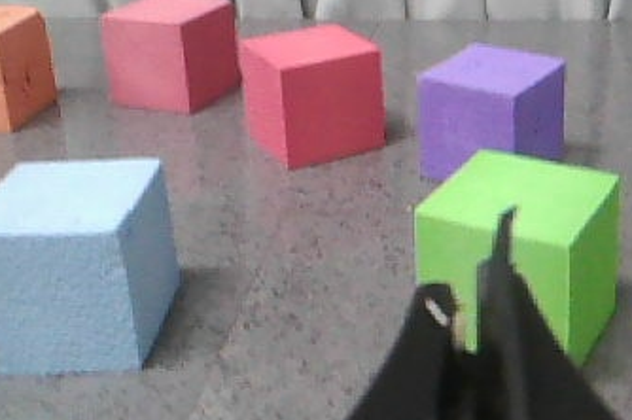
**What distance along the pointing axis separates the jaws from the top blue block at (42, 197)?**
22.6cm

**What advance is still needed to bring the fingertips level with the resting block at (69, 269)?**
19.7cm

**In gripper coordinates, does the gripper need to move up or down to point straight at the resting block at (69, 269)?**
Down

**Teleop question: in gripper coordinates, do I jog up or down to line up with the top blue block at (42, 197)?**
Down

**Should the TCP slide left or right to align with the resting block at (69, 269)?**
Left

